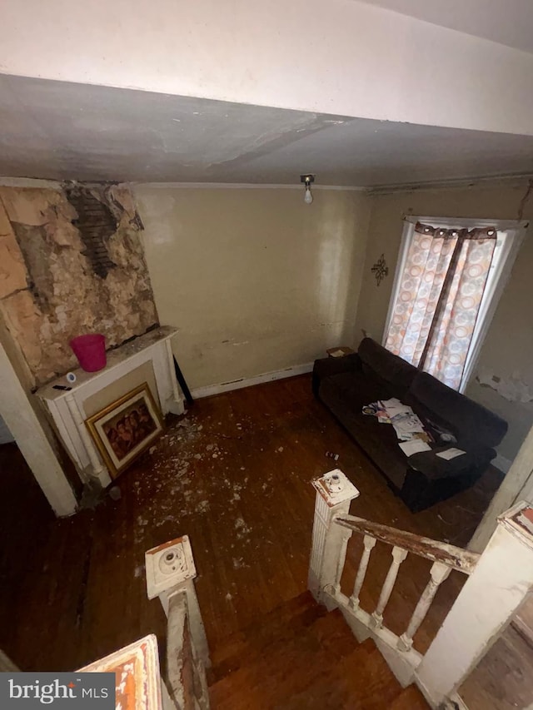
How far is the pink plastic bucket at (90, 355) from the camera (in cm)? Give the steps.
Edges: (89, 333), (89, 372)
Actual size ≈ 31.2 cm
Size in the image = 372 − 333 = 39 px
Focal length ≈ 290 px
Depth = focal length × actual size ÷ size in the image = 290 × 31.2 ÷ 39 = 232.0 cm
